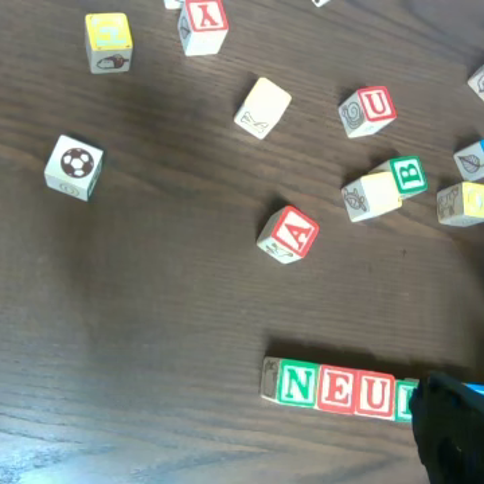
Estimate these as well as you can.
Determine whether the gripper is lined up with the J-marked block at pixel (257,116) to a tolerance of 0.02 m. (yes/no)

No

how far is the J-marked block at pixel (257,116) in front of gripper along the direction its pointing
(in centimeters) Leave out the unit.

27.7

